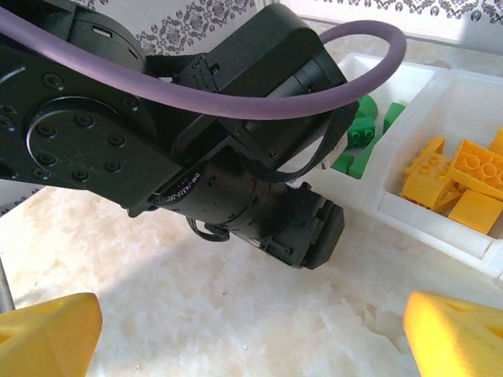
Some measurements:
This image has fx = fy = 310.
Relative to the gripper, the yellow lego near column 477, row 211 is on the right.
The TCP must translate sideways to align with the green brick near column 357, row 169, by 115mm right.
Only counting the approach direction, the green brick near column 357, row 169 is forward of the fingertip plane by 244mm.
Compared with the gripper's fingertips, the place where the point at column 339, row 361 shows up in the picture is lower.
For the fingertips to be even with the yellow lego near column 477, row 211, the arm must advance 168mm.
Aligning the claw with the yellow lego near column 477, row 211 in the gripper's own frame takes 201mm right and 62mm down.
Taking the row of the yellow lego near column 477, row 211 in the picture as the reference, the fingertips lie below it.
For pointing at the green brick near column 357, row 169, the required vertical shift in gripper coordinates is down.
